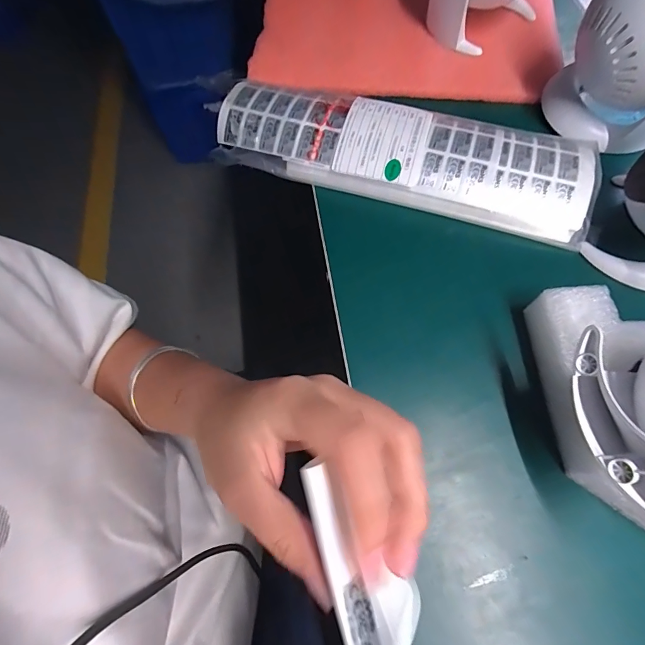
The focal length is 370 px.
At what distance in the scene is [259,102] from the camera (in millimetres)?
356

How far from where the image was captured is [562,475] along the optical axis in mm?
251

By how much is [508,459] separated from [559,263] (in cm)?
16.9

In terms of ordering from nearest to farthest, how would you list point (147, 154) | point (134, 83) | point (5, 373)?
point (5, 373) < point (134, 83) < point (147, 154)

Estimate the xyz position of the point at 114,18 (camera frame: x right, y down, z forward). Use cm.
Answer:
(-52.0, -75.9, 93.1)

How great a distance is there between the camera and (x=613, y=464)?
195mm

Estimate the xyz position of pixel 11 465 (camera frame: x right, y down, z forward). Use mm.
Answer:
(-143, 66, 171)

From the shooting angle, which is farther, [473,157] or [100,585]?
[473,157]

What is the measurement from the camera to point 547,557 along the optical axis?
0.235m

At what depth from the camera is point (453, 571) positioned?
0.757ft

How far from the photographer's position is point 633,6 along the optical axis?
0.883ft

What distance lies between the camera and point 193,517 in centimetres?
30.7

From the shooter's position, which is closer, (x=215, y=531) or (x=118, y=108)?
(x=215, y=531)

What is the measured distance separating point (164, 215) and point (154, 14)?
3.032 ft

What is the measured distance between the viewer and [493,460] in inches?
10.11

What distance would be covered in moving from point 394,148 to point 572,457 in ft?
0.897

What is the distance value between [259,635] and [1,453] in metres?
0.288

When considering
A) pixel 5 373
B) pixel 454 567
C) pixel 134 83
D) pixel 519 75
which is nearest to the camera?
pixel 5 373

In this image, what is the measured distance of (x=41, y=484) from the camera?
18.0 cm

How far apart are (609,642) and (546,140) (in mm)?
369

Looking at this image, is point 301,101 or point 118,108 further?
point 118,108

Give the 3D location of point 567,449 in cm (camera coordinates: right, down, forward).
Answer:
(16.1, 8.3, 24.4)

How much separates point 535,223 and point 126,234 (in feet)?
6.336
